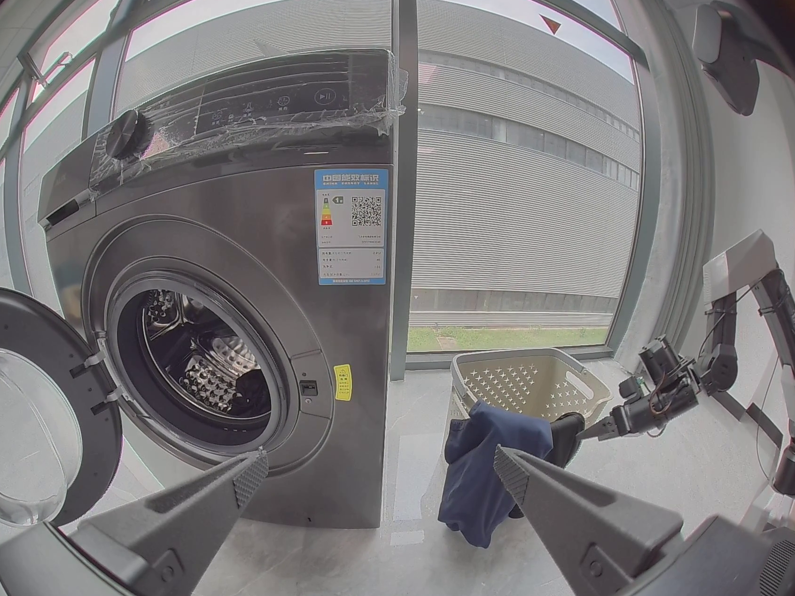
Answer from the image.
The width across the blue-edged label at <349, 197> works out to 6 centimeters.
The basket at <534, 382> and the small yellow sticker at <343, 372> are 66 centimeters apart.
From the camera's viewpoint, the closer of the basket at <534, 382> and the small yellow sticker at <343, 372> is the small yellow sticker.
